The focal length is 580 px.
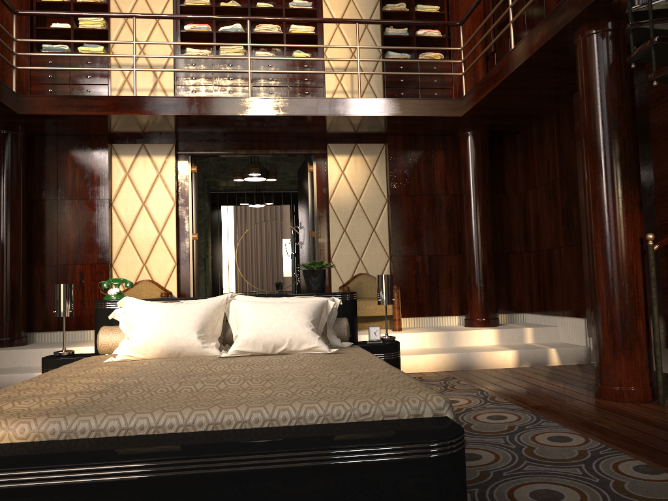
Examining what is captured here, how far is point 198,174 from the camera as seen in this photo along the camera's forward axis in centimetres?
724

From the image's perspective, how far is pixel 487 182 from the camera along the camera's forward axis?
18.2 ft

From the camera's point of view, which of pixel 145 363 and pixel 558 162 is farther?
pixel 558 162

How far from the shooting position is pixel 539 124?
5447 millimetres

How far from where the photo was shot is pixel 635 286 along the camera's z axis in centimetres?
326

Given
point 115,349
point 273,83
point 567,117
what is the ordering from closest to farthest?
point 115,349
point 567,117
point 273,83

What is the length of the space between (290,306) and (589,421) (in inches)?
61.7

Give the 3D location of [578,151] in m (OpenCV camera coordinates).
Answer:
(1.79, -0.73, 4.23)

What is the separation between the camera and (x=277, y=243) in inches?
300

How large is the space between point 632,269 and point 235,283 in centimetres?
519

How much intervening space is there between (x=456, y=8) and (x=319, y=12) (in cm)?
146

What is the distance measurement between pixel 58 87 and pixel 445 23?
374 cm

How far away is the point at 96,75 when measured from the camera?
18.6 feet

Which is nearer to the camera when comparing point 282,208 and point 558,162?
point 558,162

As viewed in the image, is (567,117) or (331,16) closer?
(567,117)

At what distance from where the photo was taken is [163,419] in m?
1.52

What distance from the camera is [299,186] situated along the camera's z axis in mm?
6608

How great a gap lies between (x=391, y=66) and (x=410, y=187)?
1.32 m

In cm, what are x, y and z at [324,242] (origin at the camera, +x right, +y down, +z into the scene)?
(-10, -8, 589)

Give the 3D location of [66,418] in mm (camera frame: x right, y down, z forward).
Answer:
(-694, 436, 1503)

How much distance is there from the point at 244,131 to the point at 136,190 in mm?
1189

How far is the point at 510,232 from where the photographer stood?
5901 millimetres

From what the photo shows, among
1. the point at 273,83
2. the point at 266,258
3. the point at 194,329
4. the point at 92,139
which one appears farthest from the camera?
the point at 266,258
